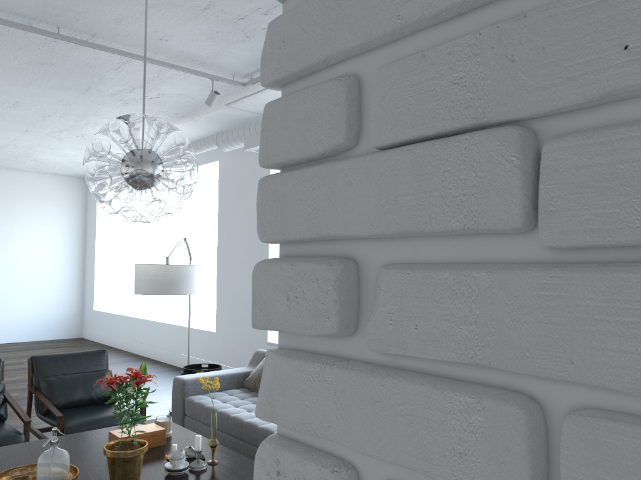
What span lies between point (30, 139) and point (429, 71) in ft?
28.3

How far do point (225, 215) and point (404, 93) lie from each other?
22.9 feet

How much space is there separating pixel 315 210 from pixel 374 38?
137 millimetres

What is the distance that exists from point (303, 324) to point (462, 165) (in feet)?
0.59

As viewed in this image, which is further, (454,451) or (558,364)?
(454,451)

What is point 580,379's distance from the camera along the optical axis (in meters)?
0.29

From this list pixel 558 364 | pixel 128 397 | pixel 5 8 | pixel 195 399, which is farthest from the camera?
pixel 195 399

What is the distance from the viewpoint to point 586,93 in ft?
0.96

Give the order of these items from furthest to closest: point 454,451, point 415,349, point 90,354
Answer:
point 90,354, point 415,349, point 454,451

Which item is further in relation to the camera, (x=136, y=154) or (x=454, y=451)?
(x=136, y=154)

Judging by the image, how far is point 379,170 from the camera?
1.29 ft

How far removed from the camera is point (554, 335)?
0.30 metres

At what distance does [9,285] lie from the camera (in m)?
10.3

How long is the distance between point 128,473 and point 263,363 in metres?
2.13

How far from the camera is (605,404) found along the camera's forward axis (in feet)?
0.95

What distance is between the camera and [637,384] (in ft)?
0.88

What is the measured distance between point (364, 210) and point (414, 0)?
147 millimetres

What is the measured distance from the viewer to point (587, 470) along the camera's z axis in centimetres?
28

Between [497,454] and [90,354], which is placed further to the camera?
[90,354]

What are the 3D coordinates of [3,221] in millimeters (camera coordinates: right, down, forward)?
(-5879, -342, 10293)

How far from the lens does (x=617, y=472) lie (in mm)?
271

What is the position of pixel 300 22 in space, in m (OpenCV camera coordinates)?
(-0.02, -0.18, 0.47)

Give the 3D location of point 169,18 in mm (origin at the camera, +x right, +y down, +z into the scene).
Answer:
(-1078, -1583, 3959)
